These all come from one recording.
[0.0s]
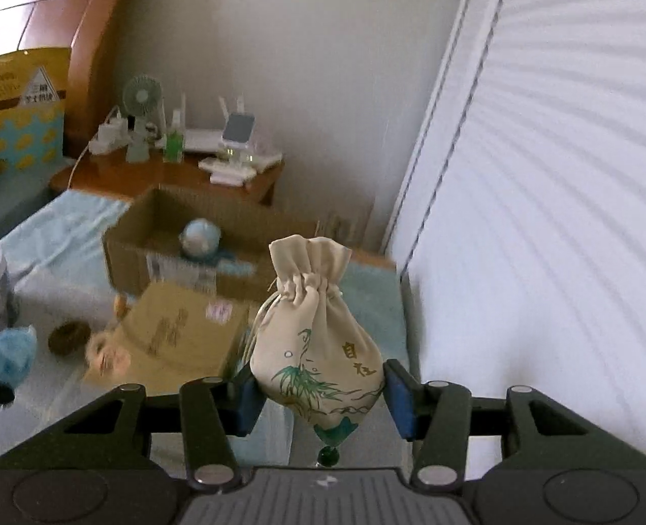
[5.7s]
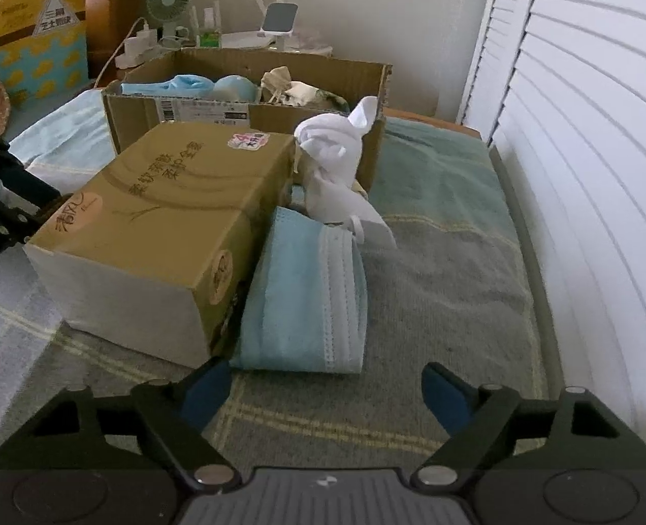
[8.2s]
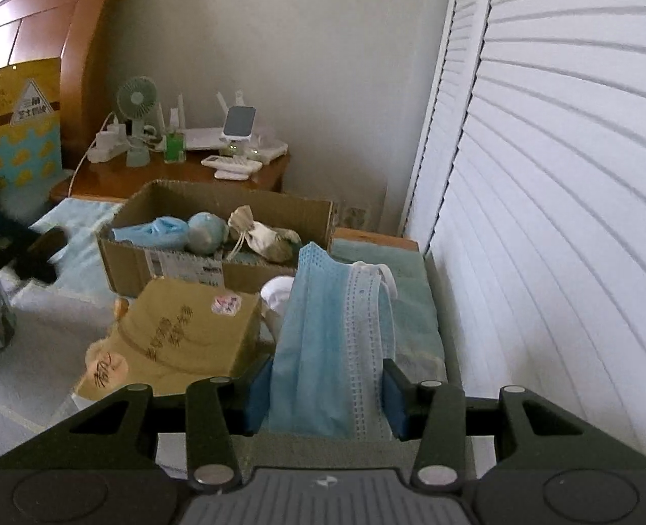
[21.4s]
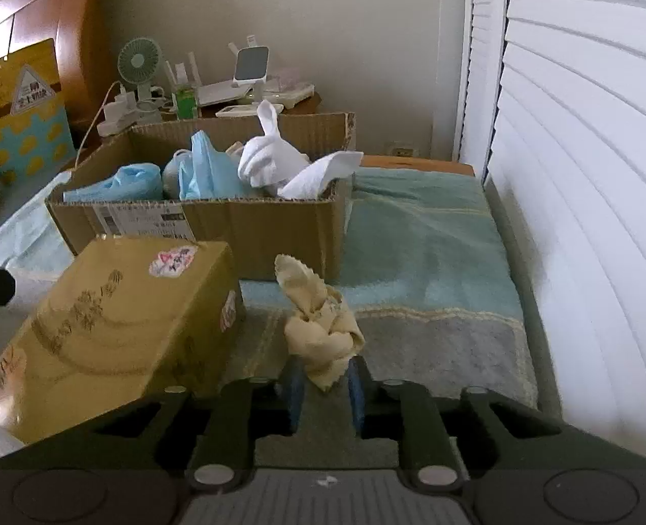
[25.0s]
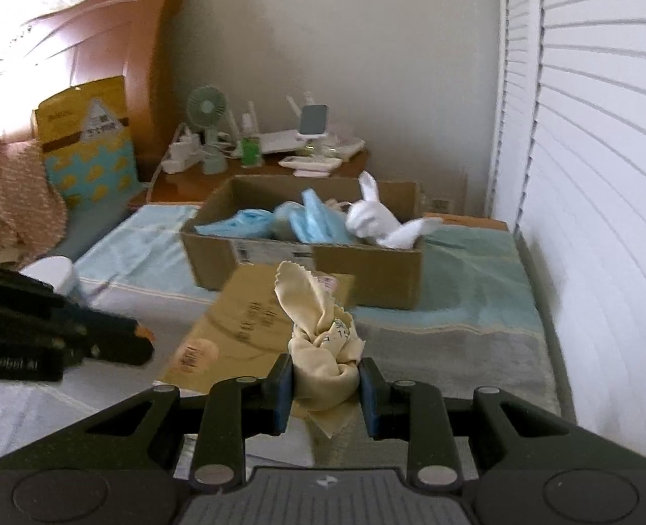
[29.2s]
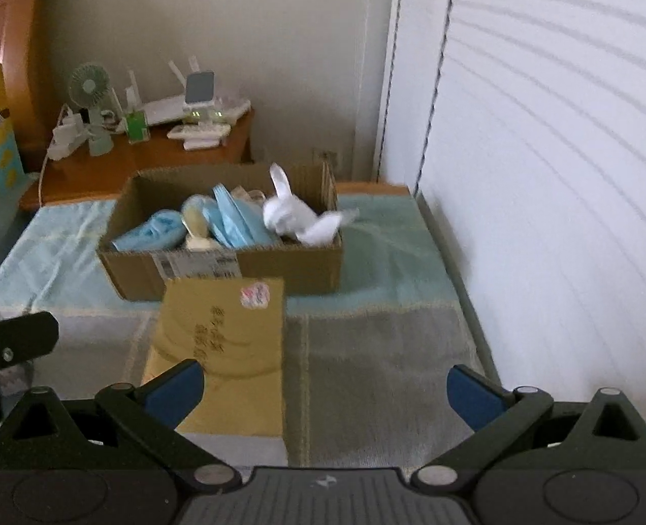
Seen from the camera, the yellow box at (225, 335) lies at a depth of 25 cm.
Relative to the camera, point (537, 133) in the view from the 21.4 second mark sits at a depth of 24 cm.
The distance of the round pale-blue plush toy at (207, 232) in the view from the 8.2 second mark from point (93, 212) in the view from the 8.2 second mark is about 24 cm.
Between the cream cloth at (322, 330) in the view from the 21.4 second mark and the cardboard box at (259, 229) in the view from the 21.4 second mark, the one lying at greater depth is the cardboard box.
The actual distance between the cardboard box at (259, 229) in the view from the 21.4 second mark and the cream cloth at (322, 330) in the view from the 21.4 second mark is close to 10 cm.
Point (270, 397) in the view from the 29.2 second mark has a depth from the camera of 22 cm.
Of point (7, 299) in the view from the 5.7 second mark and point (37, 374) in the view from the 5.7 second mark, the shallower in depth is point (37, 374) in the view from the 5.7 second mark.
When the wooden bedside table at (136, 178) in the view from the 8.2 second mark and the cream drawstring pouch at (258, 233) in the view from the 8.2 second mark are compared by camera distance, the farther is the wooden bedside table.
